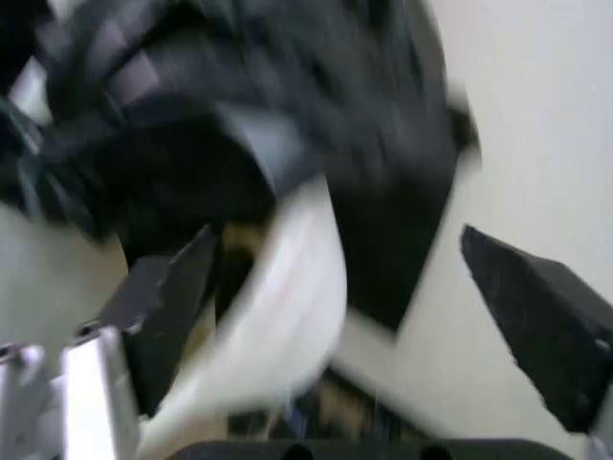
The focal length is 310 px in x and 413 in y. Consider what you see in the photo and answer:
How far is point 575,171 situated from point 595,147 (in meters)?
0.023

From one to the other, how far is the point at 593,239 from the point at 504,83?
0.163 m

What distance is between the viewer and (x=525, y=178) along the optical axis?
1.134 ft

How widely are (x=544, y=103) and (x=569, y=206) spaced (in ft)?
0.300

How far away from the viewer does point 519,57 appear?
30.9 centimetres

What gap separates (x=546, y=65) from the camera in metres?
0.302

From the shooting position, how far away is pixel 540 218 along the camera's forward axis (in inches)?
13.87

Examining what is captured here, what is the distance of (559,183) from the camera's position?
33.3 cm

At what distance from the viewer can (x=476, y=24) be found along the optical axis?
315 millimetres

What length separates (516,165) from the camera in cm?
34.5

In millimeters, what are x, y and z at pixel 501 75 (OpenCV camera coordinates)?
(209, -125, 321)

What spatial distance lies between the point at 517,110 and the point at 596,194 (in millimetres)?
104

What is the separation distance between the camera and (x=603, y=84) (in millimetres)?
289

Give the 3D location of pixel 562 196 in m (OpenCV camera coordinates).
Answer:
(0.285, -0.031, 0.335)

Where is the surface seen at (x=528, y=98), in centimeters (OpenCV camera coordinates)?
(23.5, -10.6, 31.8)

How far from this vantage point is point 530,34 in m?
0.300

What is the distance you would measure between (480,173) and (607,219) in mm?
126

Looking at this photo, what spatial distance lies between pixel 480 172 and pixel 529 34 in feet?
0.372
